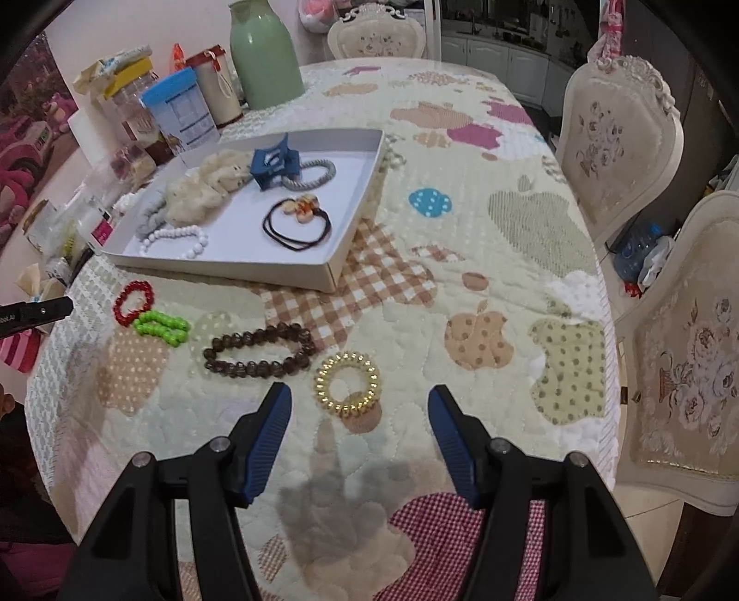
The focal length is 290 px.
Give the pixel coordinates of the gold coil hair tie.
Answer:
[348, 384]

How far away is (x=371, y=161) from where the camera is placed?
28.3 centimetres

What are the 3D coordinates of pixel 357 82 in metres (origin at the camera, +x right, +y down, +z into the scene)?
(0.002, -0.518, 0.470)

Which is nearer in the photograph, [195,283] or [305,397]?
[305,397]

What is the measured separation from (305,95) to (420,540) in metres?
0.706

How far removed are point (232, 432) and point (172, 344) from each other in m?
0.164

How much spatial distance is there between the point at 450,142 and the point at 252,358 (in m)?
0.336

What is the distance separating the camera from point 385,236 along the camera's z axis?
22.8 centimetres

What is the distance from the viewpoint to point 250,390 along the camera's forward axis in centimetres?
17.9

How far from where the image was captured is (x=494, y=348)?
0.171 metres

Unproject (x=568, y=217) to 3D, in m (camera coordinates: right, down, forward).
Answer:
(0.217, -0.100, 0.217)

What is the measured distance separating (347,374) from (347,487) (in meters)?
0.071

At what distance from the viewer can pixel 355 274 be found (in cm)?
21.3

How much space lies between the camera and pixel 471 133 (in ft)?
1.009

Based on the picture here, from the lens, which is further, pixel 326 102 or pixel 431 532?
pixel 326 102

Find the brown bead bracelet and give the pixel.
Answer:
[261, 349]

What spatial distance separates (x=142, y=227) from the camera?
0.260 meters

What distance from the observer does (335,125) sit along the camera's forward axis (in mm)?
352

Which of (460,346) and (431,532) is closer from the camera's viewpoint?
(431,532)
